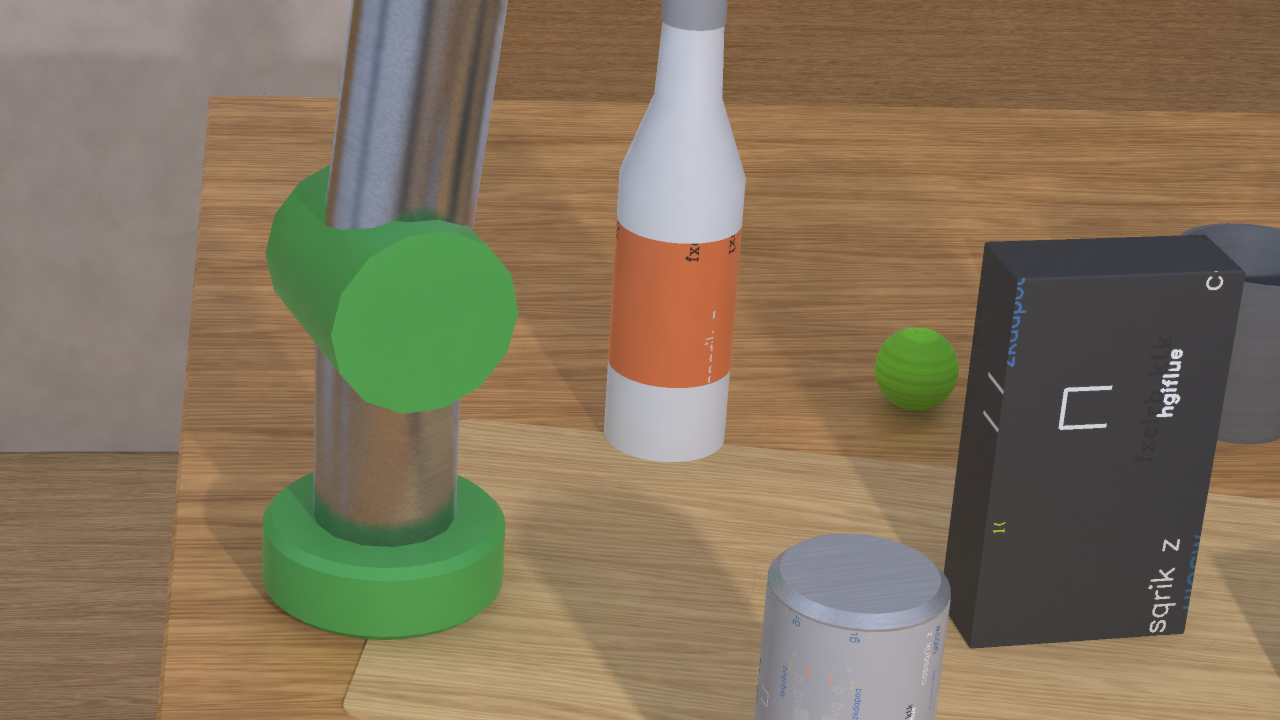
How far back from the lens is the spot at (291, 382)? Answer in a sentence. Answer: Relative to the camera, the spot at (291, 382) sits at a depth of 133.6 centimetres.
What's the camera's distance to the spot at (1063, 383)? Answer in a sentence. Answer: The spot at (1063, 383) sits 108.7 centimetres from the camera.
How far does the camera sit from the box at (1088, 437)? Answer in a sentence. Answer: From where the picture was taken, the box at (1088, 437) is about 110.1 centimetres away.
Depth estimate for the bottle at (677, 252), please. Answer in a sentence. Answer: Looking through the camera, the bottle at (677, 252) is about 123.1 centimetres away.
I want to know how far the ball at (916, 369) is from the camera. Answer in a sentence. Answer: The depth of the ball at (916, 369) is 132.3 centimetres.
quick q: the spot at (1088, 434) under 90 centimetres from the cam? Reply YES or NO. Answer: NO
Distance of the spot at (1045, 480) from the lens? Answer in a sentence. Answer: Seen from the camera, the spot at (1045, 480) lies at a depth of 110.6 centimetres.
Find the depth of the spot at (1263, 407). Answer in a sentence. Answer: The spot at (1263, 407) appears at a camera distance of 132.5 centimetres.
